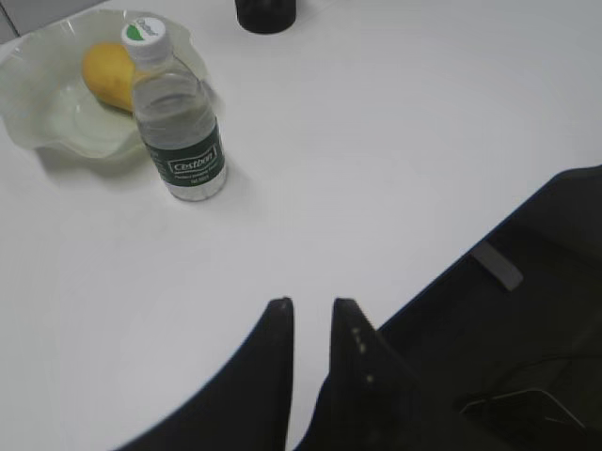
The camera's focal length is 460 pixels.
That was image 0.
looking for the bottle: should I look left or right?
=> Left.
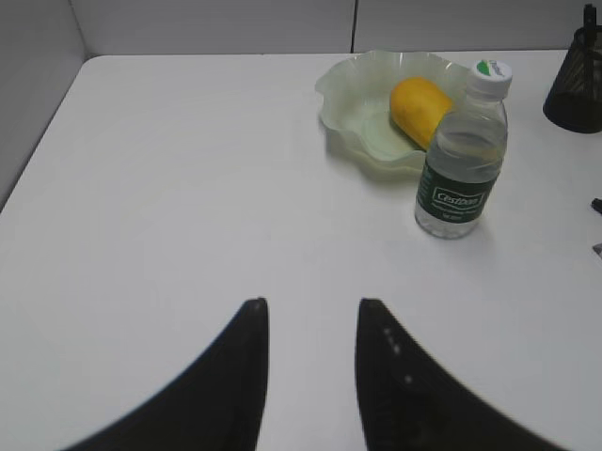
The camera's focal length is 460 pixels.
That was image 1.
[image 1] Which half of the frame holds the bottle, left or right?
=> Right.
